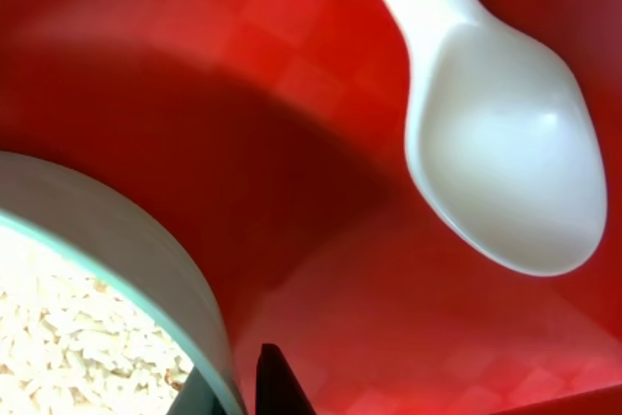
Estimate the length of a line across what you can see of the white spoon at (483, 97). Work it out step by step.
Actual size ~ 3.2 cm
Opposite edges: (406, 118), (571, 75)
Size in pixels = sqrt((571 - 406)**2 + (118 - 75)**2) = 171 px
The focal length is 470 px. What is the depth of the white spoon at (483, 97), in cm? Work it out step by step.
Depth = focal length * actual size / size in pixels = 470 * 3.2 / 171 = 8.8 cm
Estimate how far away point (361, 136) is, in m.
0.10
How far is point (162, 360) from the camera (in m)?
0.10
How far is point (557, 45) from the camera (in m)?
0.09
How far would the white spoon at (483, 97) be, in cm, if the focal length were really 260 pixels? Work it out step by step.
Depth = focal length * actual size / size in pixels = 260 * 3.2 / 171 = 4.9 cm
